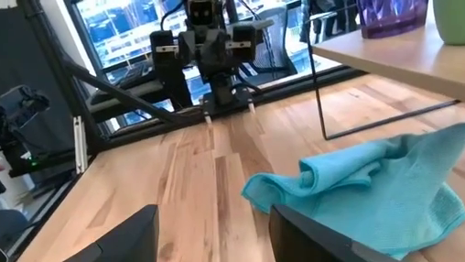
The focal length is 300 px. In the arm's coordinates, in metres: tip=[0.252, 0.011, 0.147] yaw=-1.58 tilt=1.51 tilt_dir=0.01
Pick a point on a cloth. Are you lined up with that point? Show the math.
Cloth: at (375, 201)
Spot straight below the gripper: below the picture
Offset right in the picture ~ 0.141 m
Offset up in the picture ~ 0.164 m
Picture right, in the arm's axes = (cos(yaw), sin(yaw)) = (cos(-1.58), sin(-1.58)) = (-0.009, -1.000)
Picture up, in the arm's axes = (-sin(yaw), cos(yaw)) = (1.000, -0.009)
Move = offset right * picture right + offset up * picture up = 0.141 * (-0.009, -1.000) + 0.164 * (1.000, -0.009) = (0.163, -0.142) m
Target = tip + move = (0.252, 0.011) + (0.163, -0.142) = (0.415, -0.131) m
Distance to move = sqrt(0.163**2 + (-0.142)**2) = 0.216 m
Lined up (within 0.02 m)? 0.216 >= 0.02, so no
